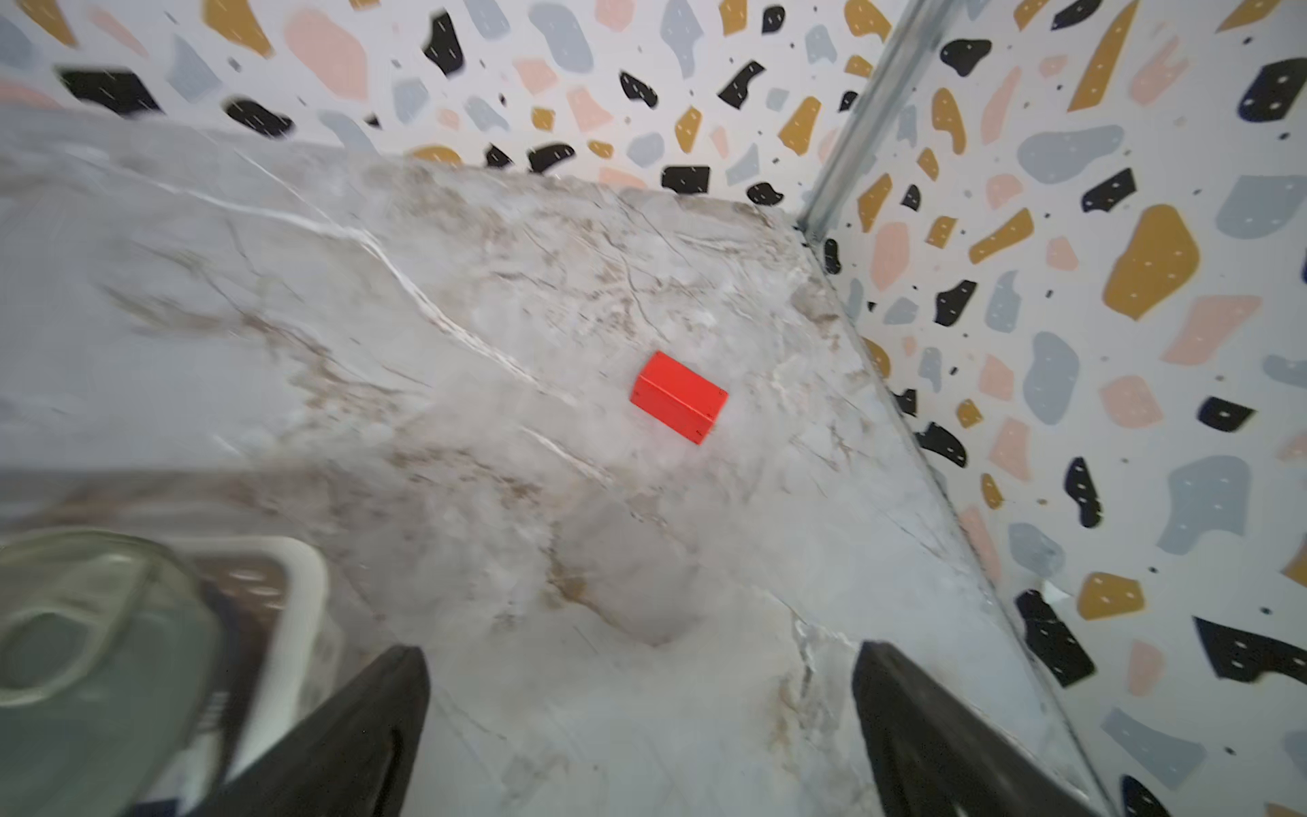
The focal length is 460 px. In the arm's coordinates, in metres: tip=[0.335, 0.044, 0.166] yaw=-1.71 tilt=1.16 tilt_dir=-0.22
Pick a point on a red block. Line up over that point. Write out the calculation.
Red block: pixel (669, 393)
Where the gripper would land: (585, 744)
Gap right in the picture ≈ 0.037 m
Gap up in the picture ≈ 0.176 m
Picture right, in the arm's axes = (cos(yaw), sin(yaw)) = (cos(-1.71), sin(-1.71)) = (-0.139, -0.990)
Picture up, in the arm's axes = (-sin(yaw), cos(yaw)) = (0.990, -0.139)
Move = gap right * picture right + gap up * picture up = 0.037 * (-0.139, -0.990) + 0.176 * (0.990, -0.139) = (0.169, -0.061) m
New position = tip + move = (0.335, 0.044) + (0.169, -0.061) = (0.504, -0.017) m
Distance to move = sqrt(0.169^2 + (-0.061)^2) = 0.180 m
Lined up before the move (within 0.02 m)? 0.180 >= 0.02, so no
